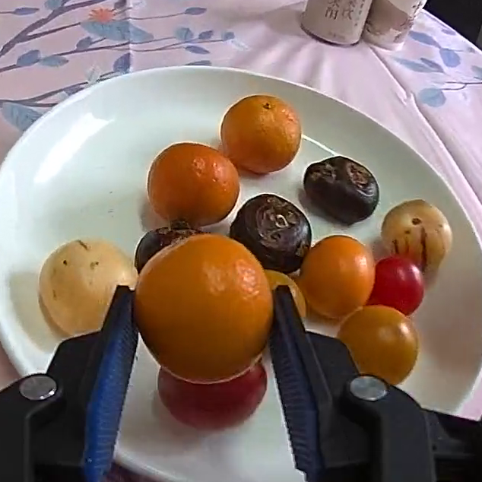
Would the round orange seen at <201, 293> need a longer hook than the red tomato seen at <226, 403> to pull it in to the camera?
No.

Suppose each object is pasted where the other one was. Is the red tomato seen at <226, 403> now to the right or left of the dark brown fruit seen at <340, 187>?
Right.

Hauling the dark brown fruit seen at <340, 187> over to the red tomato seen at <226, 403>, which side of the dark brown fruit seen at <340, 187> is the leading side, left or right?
Left.

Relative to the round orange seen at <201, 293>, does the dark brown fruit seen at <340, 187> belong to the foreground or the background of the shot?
The background.

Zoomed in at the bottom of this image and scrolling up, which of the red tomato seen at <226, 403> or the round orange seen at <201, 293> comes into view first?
The red tomato.

